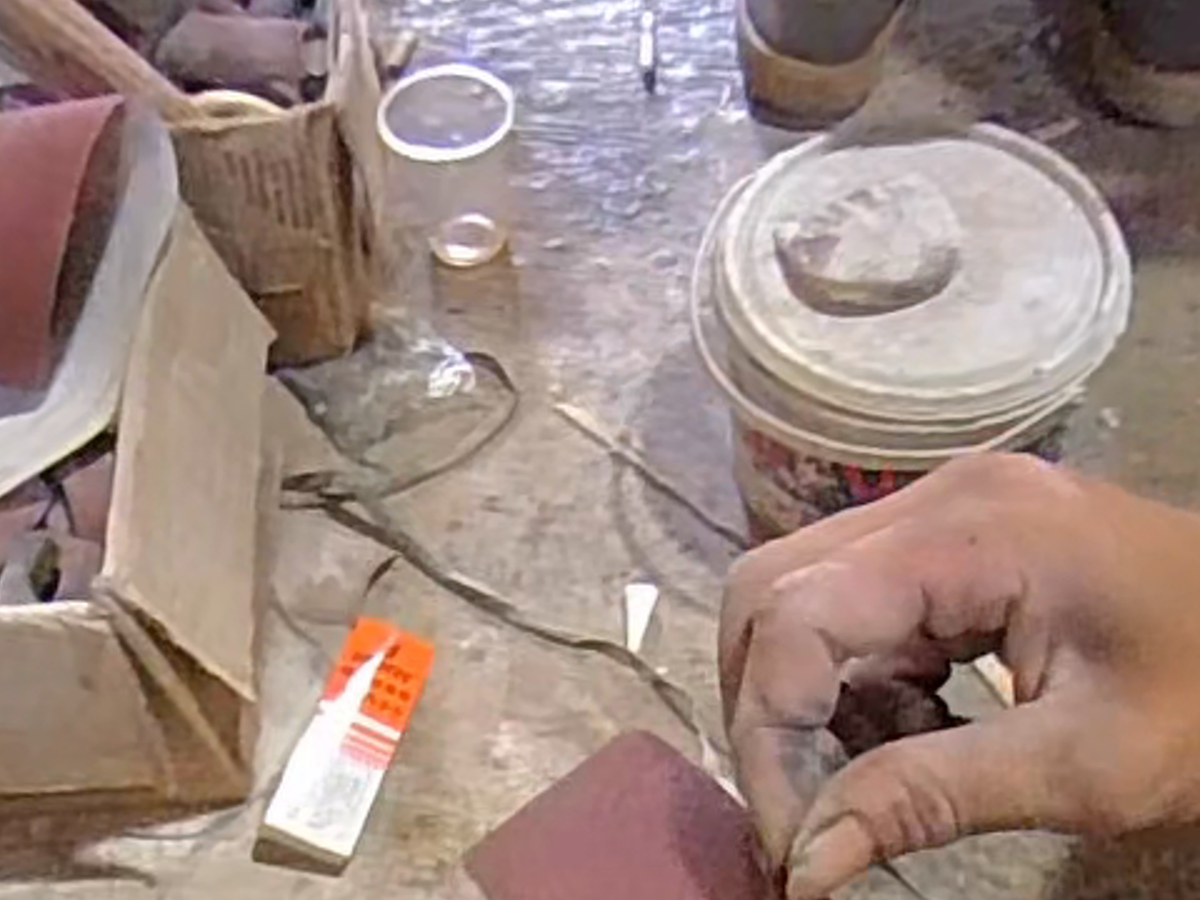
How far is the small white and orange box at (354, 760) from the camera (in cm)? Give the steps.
Edge pixels: (398, 626), (294, 868)
Real span: about 11.7 cm
Apparent span = sqrt((398 - 294)^2 + (868 - 626)^2) = 263 px
Focal length: about 1400 px
Distance from the camera = focal length * real span / apparent span = 1400 * 11.7 / 263 = 62.3 cm
